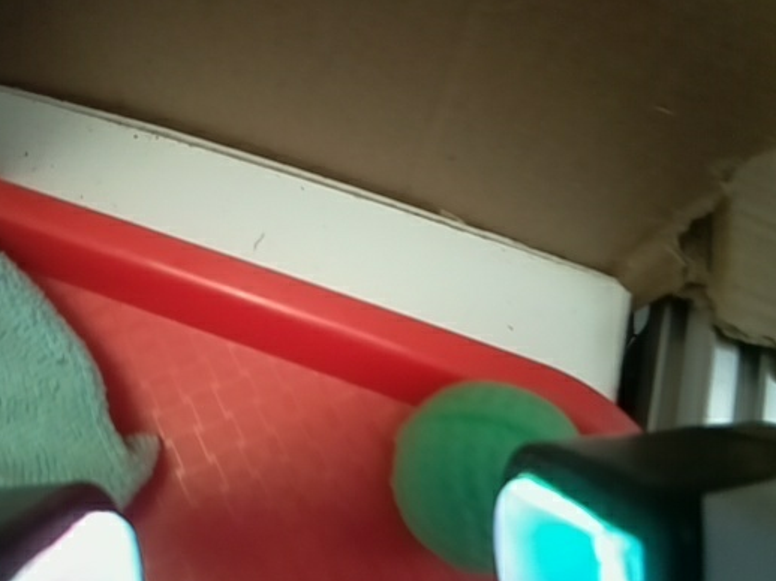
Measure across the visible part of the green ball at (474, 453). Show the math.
True span ~ 3.6 cm
Opposite edges: (421, 542), (515, 388)
Span in the image = sqrt((515 - 421)**2 + (542 - 388)**2) = 180 px
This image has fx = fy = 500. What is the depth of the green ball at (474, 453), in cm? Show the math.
Distance = focal length * true span / span in the image = 500 * 3.6 / 180 = 10.0 cm
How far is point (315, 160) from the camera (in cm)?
14.9
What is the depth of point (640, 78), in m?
0.096
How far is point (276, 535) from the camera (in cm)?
11.9
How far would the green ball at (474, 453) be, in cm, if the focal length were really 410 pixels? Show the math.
Distance = focal length * true span / span in the image = 410 * 3.6 / 180 = 8.2 cm
